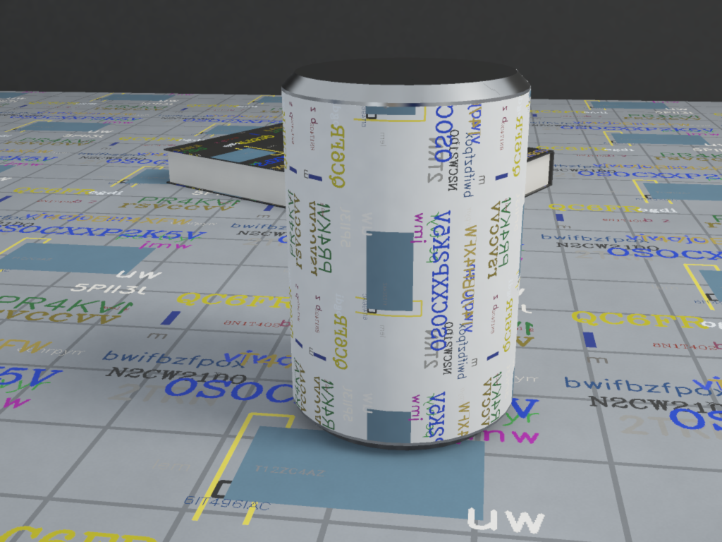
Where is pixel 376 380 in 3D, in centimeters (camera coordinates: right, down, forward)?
(0.4, 3.2, 25.5)

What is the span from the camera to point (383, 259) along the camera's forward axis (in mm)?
242

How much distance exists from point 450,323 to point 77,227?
0.305 meters

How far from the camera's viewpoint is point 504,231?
0.252 m

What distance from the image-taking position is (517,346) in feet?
1.104

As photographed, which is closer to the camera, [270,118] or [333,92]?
[333,92]

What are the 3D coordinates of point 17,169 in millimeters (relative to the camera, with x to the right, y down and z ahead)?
(-245, -72, 623)

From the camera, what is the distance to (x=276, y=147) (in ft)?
1.889

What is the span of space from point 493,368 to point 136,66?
0.795 meters

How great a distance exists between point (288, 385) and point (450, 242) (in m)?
0.096

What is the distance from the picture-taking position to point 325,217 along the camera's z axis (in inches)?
9.68

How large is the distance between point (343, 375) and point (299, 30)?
2.376ft

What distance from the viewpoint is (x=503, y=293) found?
25.9 centimetres

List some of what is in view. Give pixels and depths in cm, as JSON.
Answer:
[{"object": "can", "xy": [405, 245], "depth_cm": 24.0}]

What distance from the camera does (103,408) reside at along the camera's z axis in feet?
0.959

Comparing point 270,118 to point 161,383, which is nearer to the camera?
point 161,383

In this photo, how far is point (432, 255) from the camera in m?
0.241

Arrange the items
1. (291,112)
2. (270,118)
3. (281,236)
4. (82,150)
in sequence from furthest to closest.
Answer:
1. (270,118)
2. (82,150)
3. (281,236)
4. (291,112)
